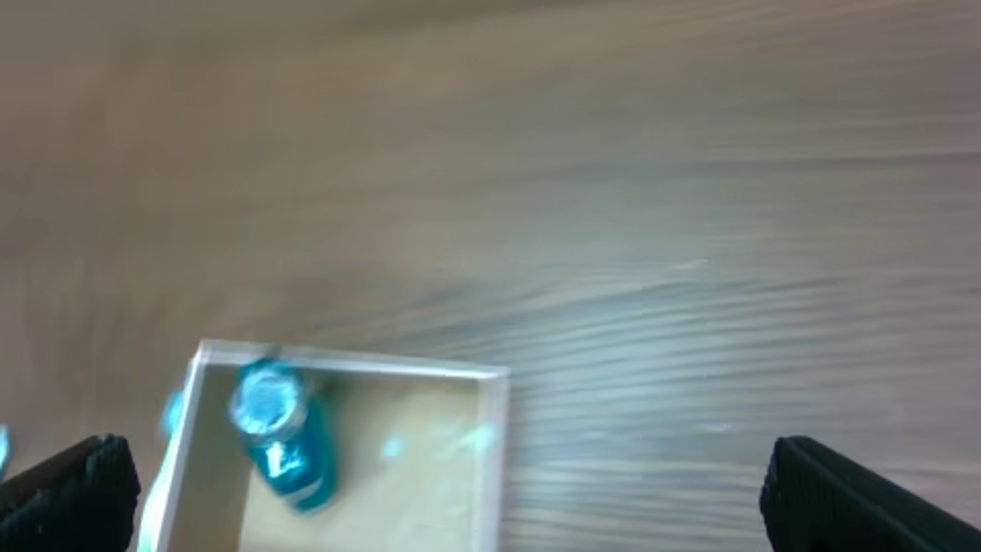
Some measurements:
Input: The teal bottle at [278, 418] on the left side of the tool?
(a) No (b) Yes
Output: b
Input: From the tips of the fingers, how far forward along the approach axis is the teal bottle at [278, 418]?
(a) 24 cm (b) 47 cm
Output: a
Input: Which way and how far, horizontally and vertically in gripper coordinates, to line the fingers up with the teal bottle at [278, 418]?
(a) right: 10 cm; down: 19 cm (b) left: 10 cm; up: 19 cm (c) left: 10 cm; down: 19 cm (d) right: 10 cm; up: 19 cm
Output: c
